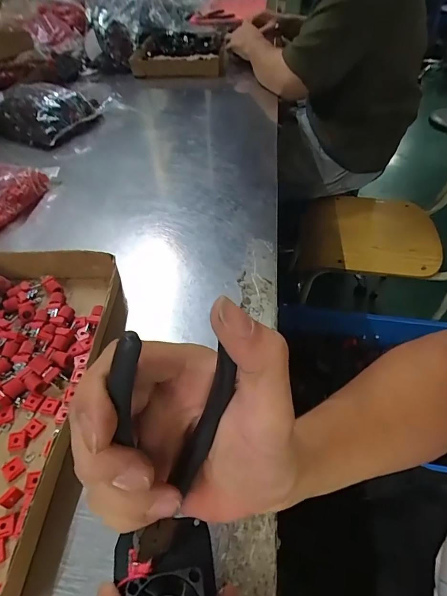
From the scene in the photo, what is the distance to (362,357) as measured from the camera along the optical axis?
945 millimetres

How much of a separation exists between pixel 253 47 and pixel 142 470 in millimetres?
964

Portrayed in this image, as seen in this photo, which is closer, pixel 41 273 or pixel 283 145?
pixel 41 273

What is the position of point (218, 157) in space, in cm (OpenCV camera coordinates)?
(-0.8, -22.7, 60.9)

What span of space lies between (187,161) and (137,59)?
0.53 meters

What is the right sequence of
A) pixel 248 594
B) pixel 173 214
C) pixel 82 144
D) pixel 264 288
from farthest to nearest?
1. pixel 82 144
2. pixel 173 214
3. pixel 264 288
4. pixel 248 594

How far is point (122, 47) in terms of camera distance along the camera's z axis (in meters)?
0.94

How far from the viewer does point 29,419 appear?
301mm

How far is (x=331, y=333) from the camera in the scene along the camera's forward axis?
41.10 inches

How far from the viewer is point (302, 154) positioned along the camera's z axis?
1.06 metres

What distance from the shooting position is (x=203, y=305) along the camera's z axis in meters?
0.39

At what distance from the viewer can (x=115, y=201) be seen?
527mm

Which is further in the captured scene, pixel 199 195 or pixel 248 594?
pixel 199 195

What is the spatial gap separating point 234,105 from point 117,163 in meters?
0.34

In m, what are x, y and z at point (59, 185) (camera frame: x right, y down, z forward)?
(-0.255, -0.176, 0.587)

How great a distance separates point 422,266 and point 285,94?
0.53 m

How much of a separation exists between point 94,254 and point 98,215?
13.4cm

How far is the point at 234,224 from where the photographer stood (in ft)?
1.60

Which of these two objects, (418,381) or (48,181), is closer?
(418,381)

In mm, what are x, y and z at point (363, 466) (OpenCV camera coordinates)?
(91, 110, 246)

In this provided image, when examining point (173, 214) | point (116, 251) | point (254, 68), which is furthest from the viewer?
point (254, 68)

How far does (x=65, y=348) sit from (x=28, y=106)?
21.85 inches

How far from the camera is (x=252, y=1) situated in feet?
4.59
